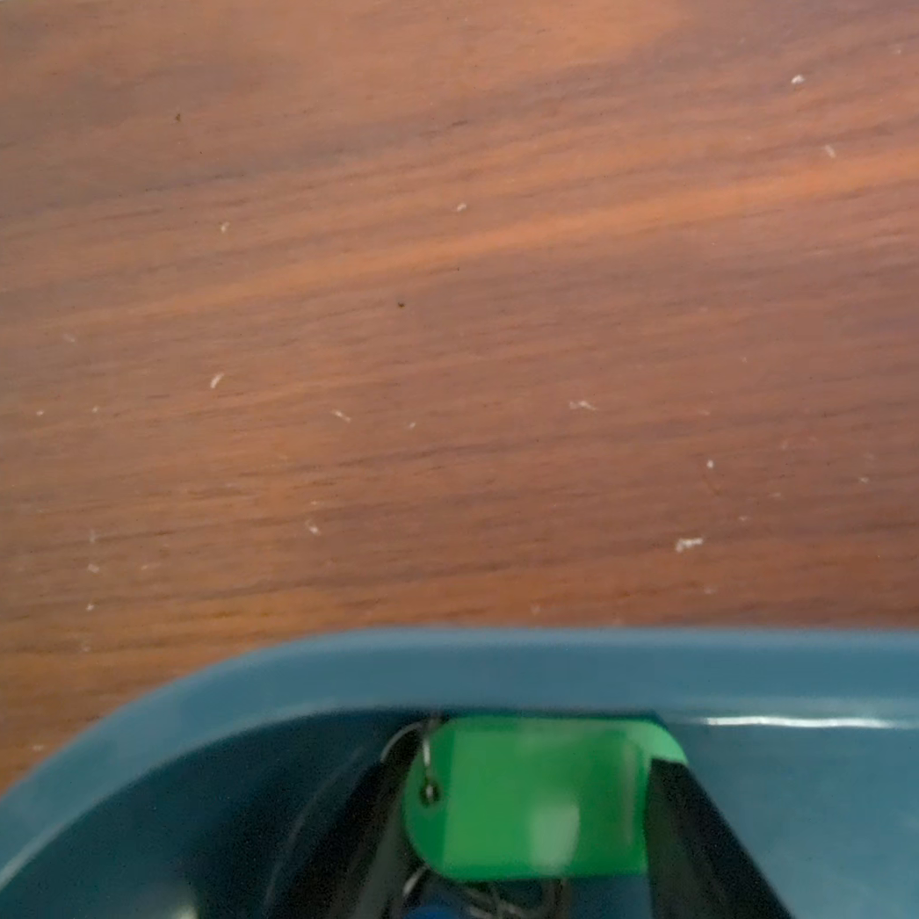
The green-tagged key @ (528,799) is how far from the camera? A rough figure will do. Reply in plain English.
The green-tagged key @ (528,799) sits 8 cm from the camera.
